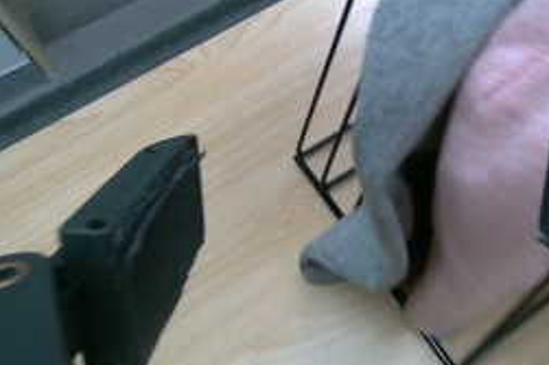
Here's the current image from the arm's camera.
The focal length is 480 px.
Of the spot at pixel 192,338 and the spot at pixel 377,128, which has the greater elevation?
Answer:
spot at pixel 377,128
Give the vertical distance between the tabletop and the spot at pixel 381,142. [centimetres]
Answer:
12.3
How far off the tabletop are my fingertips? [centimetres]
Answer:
16.4
